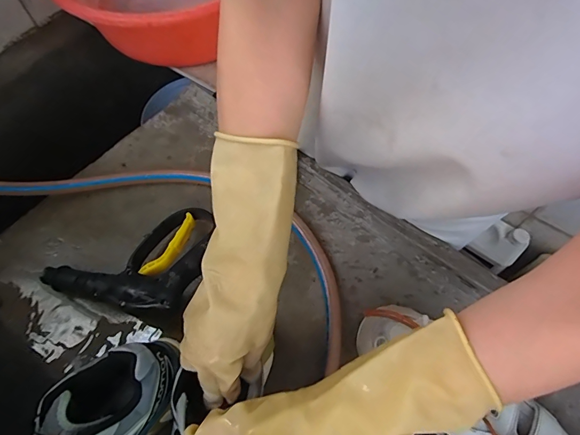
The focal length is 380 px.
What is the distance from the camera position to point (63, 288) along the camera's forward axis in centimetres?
51.3

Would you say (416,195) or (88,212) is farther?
(88,212)

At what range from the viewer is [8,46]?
33.12 inches

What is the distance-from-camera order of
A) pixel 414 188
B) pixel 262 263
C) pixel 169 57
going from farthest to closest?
pixel 169 57 > pixel 414 188 > pixel 262 263

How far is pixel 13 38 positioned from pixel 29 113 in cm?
16.6

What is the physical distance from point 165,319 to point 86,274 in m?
0.13

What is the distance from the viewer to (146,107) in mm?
1047

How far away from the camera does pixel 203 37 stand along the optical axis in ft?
2.30

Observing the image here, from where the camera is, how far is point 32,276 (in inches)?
21.53

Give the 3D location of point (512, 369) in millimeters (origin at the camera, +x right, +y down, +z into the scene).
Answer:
(142, 97, 240)

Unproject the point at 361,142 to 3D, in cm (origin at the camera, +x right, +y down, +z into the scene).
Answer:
(6.5, -6.8, 34.2)

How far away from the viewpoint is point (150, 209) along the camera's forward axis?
58.8cm

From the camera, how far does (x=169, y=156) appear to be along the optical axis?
2.088 ft

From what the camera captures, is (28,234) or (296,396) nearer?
(296,396)

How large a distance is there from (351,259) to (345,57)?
0.33 m

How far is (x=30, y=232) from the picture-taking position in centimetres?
58.2

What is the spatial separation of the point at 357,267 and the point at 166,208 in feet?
0.99

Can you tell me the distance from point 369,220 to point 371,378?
292 millimetres

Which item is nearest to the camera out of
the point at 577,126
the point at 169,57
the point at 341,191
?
the point at 577,126

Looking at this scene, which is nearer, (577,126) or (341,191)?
(577,126)

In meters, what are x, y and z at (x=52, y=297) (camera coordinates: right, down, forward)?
(-0.333, 0.112, 0.528)

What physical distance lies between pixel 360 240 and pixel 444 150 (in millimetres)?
274

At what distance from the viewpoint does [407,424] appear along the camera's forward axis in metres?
0.26
